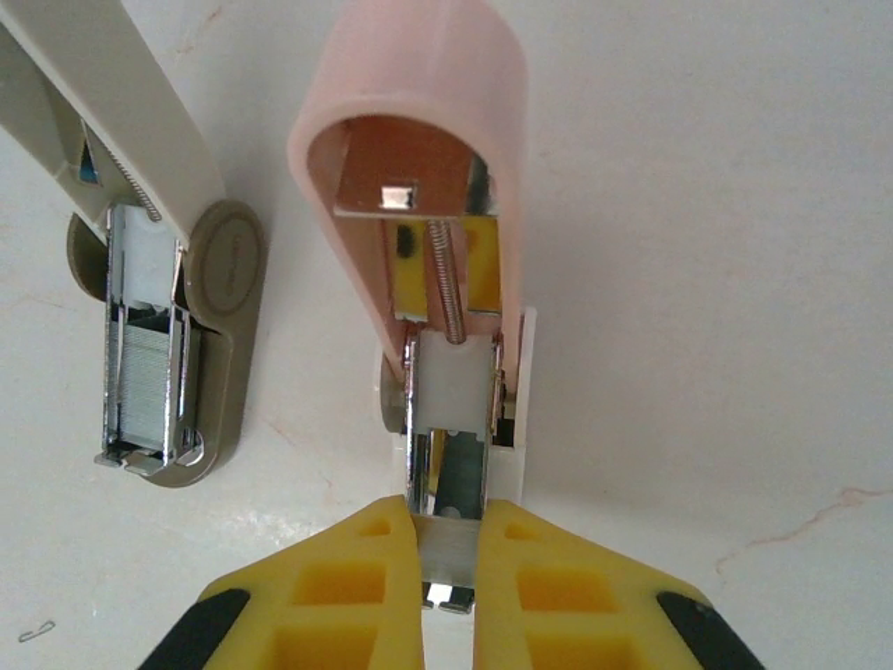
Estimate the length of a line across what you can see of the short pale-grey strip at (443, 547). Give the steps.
Actual size ≈ 1.1 cm
Edges: (440, 584), (446, 519)
Apparent size = √((446 - 440)² + (584 - 519)²) = 65 px
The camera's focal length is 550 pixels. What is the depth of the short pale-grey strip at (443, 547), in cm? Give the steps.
Depth = focal length · actual size / apparent size = 550 · 1.1 / 65 = 9.3 cm
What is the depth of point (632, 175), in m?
0.11
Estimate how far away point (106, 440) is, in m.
0.11
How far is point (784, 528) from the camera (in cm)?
11.0
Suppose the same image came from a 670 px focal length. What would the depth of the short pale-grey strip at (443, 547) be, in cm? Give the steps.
Depth = focal length · actual size / apparent size = 670 · 1.1 / 65 = 11.3 cm
